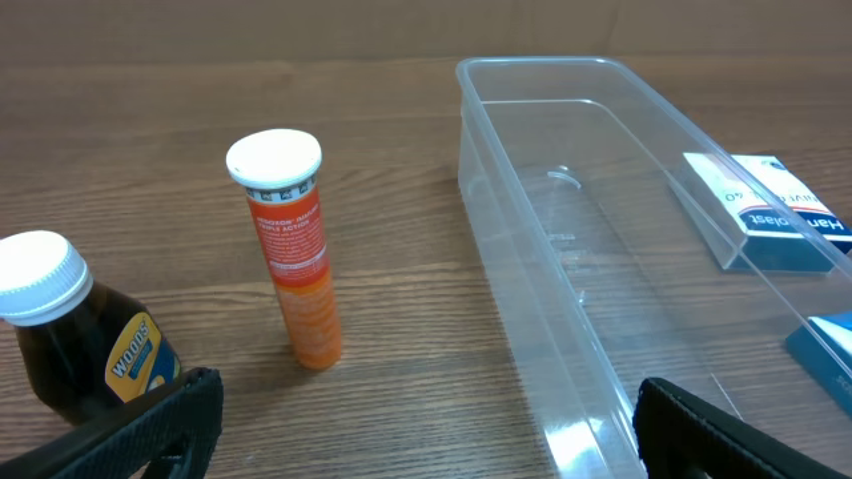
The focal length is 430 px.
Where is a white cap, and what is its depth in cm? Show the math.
Position in the image: (45, 277)
Opposite edges: (46, 232), (46, 322)
Size in the image = 322 − 232 = 90 px
True size ≈ 3.3 cm
Distance = focal length × true size / size in the image = 430 × 3.3 / 90 = 15.8 cm
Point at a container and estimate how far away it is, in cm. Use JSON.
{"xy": [273, 160], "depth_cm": 15.4}
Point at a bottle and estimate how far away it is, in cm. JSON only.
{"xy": [99, 354], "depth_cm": 16.9}
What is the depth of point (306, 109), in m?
0.455
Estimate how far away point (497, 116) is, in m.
0.344
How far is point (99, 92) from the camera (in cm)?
46.2
